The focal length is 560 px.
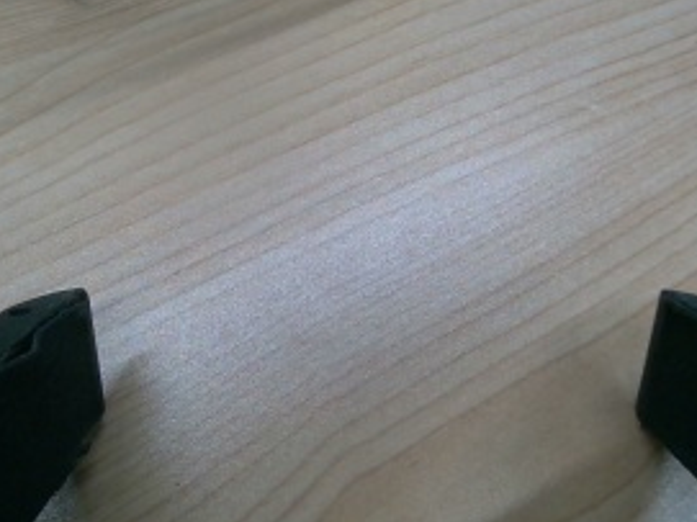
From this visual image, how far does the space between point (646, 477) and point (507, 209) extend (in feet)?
0.18

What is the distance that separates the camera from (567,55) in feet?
0.47

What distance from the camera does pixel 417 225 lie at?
4.56 inches

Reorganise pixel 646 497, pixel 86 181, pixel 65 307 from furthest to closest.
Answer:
pixel 86 181, pixel 646 497, pixel 65 307

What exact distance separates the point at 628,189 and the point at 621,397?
0.05 m

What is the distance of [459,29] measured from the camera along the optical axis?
144mm

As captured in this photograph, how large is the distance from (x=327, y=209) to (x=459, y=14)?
6.9cm

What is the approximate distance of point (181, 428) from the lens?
0.09m

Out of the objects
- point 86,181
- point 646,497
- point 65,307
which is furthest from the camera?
point 86,181

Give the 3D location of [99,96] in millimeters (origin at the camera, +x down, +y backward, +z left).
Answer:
(-38, -126, 58)

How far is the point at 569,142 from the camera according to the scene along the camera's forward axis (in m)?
0.13

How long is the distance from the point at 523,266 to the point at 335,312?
0.128 ft

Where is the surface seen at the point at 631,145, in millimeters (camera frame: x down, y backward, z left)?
(-26, -130, -63)

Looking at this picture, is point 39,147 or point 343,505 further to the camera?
point 39,147

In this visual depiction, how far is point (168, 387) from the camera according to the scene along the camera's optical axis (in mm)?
96

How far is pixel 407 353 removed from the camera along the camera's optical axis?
4.04 inches

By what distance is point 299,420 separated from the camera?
0.10 meters

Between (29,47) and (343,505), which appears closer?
(343,505)

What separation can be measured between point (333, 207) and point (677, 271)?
70 mm

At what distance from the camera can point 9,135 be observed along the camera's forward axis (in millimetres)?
119

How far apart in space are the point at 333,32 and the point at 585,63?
0.204ft

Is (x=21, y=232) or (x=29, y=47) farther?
(x=29, y=47)

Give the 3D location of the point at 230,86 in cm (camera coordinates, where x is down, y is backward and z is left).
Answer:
(-4.1, -13.0, 2.8)
